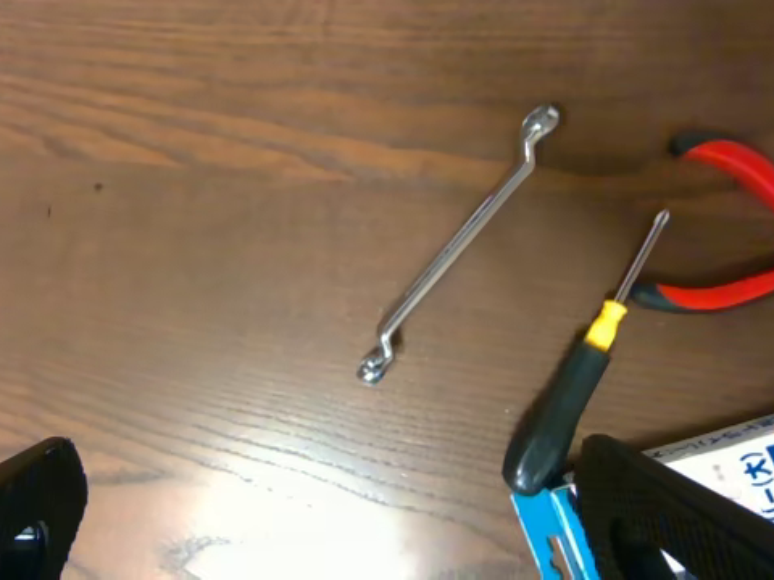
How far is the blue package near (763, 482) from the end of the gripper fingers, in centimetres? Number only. 22
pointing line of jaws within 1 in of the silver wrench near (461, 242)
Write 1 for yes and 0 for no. 0
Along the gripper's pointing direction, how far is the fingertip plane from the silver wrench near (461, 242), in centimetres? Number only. 18
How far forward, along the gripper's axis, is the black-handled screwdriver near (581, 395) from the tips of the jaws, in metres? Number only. 0.13
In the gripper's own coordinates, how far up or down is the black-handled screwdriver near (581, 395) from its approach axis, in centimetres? 7 down
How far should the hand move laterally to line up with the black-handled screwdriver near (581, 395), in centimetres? 12 to the right
